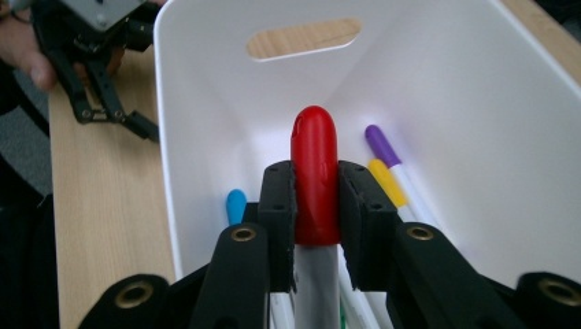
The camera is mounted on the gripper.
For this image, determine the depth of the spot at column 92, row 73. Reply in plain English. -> 22.7 cm or so.
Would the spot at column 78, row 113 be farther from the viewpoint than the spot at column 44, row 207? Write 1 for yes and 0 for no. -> 0
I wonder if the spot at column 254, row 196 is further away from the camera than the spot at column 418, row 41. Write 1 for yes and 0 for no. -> 1
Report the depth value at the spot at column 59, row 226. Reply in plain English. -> Somewhere near 24.3 cm.
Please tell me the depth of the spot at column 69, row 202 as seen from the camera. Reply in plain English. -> 25.2 cm or so.
